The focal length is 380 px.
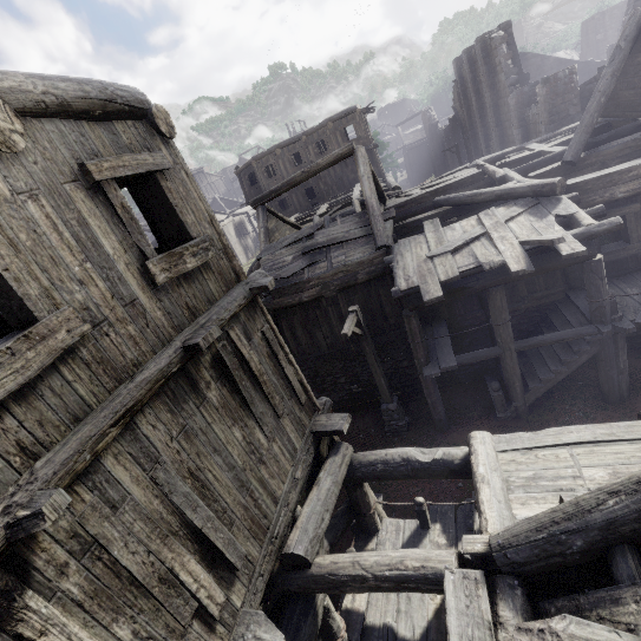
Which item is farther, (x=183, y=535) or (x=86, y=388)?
(x=183, y=535)

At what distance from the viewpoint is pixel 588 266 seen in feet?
31.6

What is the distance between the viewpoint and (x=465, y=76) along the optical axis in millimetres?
34058

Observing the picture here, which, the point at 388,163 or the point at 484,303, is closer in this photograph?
the point at 484,303

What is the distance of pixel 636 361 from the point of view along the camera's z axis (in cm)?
1190

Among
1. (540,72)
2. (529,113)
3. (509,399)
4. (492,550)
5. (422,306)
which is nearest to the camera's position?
(492,550)

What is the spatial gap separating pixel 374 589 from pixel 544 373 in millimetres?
8993

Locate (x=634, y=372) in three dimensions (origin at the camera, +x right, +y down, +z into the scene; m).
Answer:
(9.32, 1.58, 11.53)

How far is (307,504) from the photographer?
5.19 m

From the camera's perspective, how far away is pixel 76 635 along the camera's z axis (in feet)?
8.62

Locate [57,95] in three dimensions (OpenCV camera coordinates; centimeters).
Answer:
(-262, -223, 378)

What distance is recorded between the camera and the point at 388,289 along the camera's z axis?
12909mm

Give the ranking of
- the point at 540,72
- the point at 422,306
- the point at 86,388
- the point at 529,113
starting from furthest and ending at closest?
1. the point at 540,72
2. the point at 529,113
3. the point at 422,306
4. the point at 86,388

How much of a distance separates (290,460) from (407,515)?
5850 mm

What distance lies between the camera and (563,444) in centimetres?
521

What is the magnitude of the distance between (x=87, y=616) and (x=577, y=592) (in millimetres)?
4237

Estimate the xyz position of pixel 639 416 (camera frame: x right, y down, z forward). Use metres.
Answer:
(4.43, 1.35, 5.37)

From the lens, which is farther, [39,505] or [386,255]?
[386,255]

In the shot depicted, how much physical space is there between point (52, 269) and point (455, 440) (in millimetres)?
11414

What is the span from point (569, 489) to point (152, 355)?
5.05 m

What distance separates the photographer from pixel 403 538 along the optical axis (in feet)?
24.9

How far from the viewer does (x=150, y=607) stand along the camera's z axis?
3.19m

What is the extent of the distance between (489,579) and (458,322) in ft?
33.0
